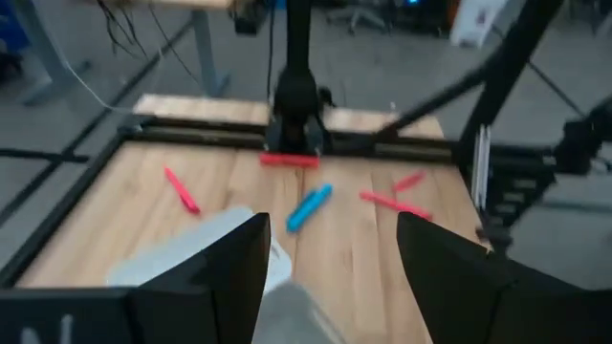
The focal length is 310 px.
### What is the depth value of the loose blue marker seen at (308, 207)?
54.7 cm.

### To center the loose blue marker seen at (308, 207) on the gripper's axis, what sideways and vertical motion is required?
1.2 cm to the left, 18.6 cm down.

